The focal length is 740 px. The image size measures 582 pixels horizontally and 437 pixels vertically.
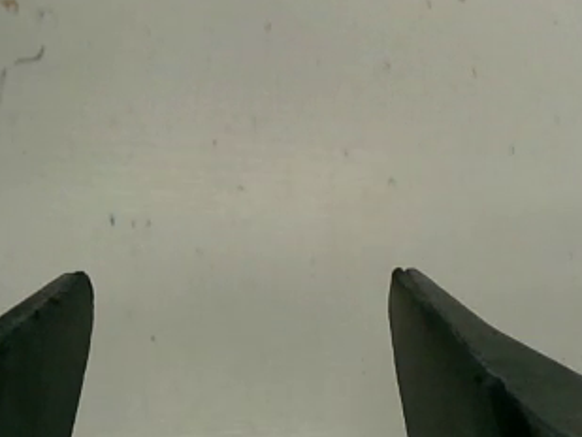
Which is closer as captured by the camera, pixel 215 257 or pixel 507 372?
pixel 507 372

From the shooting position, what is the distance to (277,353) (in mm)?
399

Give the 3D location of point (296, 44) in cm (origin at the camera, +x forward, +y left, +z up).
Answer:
(40.6, -0.3, 9.8)

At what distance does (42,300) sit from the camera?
0.126m

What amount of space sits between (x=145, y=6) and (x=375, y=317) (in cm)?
21.1

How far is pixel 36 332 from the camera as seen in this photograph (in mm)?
114

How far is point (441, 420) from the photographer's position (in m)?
0.111

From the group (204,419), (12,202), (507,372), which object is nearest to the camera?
(507,372)

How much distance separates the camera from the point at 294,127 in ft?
1.328

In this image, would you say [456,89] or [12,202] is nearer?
[12,202]

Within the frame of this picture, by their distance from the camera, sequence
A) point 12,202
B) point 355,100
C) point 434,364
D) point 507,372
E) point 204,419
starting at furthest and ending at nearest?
point 355,100 → point 204,419 → point 12,202 → point 434,364 → point 507,372

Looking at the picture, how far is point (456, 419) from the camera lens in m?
0.102

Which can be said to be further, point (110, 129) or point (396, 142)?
point (396, 142)

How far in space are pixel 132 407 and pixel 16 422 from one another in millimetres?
279

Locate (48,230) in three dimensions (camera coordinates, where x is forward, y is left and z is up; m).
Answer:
(0.360, 0.119, -0.006)

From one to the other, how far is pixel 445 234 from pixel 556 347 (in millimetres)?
104

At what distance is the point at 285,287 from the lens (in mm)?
401

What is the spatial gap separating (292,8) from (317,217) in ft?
0.387

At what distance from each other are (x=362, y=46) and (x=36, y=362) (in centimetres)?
33.9

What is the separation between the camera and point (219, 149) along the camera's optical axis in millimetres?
390

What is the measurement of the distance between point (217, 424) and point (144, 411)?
3.9 cm

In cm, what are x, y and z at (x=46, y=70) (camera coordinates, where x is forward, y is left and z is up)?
(36.1, 12.3, 7.4)

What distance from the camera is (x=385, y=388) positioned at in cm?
42.0
